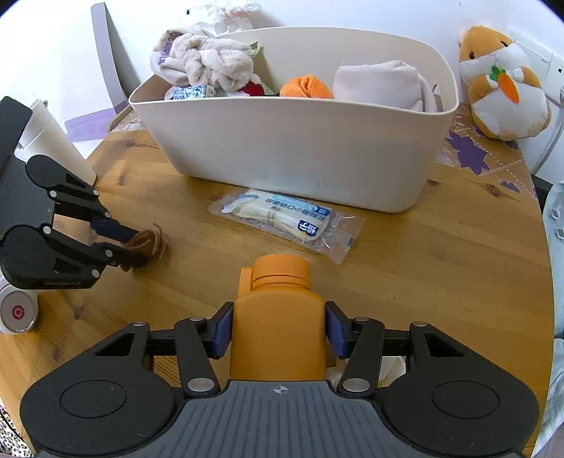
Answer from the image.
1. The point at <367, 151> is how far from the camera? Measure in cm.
Approx. 15.9 centimeters
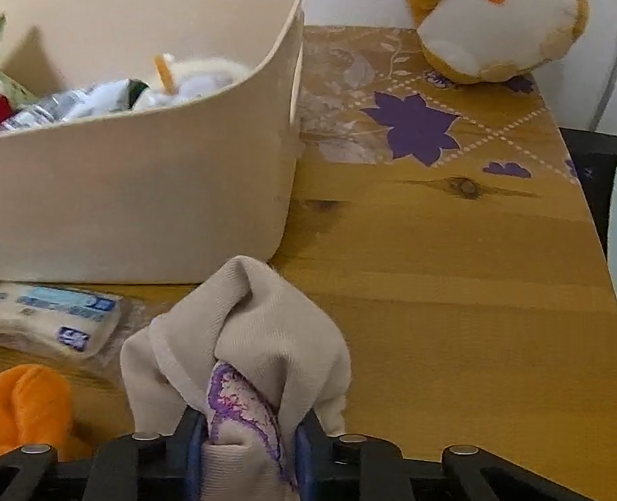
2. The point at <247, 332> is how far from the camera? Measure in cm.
Approx. 12.0 centimeters
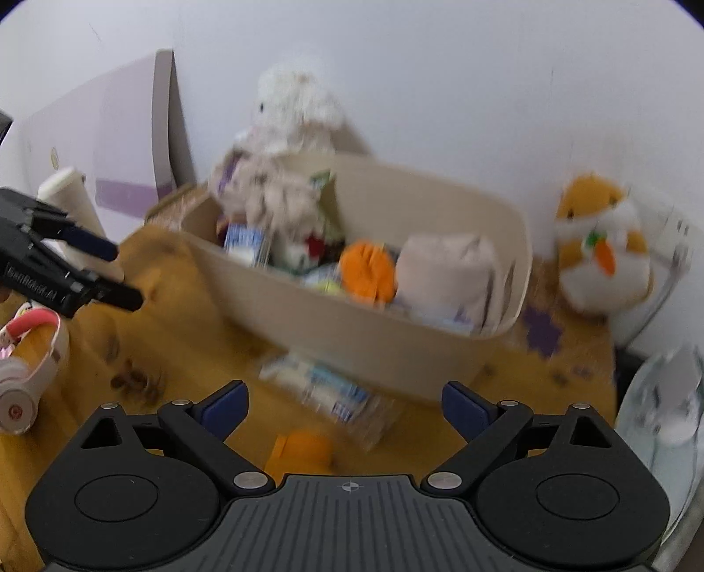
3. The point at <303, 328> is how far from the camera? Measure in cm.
Approx. 25.0 centimeters
